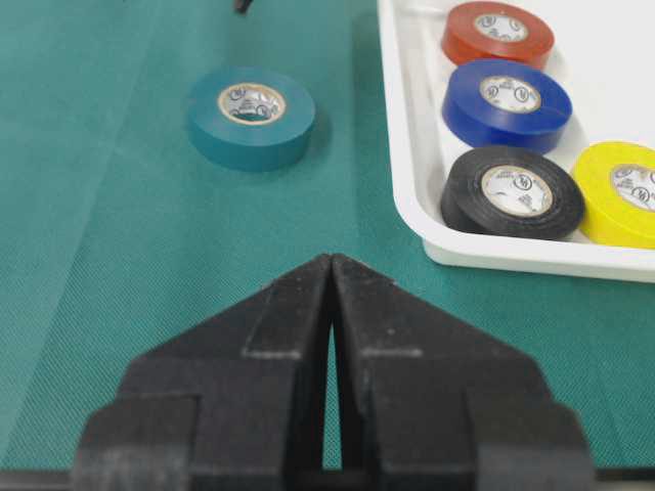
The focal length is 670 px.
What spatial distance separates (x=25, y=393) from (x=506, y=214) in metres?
0.220

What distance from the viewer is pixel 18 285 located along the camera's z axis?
0.300m

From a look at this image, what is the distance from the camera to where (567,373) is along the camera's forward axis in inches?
10.93

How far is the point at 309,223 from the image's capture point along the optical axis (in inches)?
13.03

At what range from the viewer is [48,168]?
354mm

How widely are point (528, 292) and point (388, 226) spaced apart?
0.242 ft

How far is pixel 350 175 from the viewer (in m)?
0.356

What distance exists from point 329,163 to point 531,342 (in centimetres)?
14.4

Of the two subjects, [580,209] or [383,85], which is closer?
[580,209]

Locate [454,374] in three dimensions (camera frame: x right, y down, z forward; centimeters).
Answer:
(1.6, 1.4, 8.0)

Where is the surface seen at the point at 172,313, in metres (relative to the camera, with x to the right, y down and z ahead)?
(-0.066, 0.026, 0.292)

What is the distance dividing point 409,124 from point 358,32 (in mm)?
111

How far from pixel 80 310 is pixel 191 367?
229mm

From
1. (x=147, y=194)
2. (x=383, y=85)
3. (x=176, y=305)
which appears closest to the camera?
(x=176, y=305)

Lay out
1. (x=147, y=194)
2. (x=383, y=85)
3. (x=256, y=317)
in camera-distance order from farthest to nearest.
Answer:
(x=383, y=85) → (x=147, y=194) → (x=256, y=317)

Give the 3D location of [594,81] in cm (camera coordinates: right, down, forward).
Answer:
(17.2, -11.0, 42.2)

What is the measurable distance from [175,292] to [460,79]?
0.204m

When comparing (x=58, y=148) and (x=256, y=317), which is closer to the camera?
(x=256, y=317)

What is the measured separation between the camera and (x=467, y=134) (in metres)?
0.370

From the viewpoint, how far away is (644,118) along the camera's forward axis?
0.396 metres

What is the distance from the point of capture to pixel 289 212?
33.6 centimetres

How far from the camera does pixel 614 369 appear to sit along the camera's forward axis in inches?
11.02

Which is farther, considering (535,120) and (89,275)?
(535,120)
